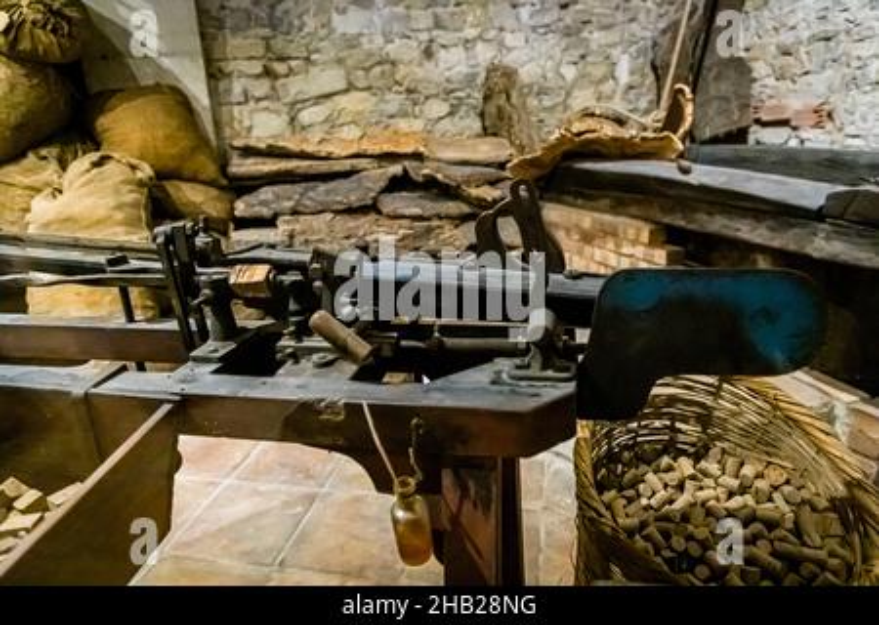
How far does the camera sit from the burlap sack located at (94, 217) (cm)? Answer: Around 255.3cm.
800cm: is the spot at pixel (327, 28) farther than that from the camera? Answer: no
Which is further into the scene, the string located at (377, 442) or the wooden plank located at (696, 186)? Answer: The wooden plank.
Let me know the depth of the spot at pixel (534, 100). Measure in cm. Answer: The depth is 346.4cm.
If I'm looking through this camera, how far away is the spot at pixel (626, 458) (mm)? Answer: 1753mm from the camera.
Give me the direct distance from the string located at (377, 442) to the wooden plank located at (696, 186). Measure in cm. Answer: Best guess: 142.9cm.
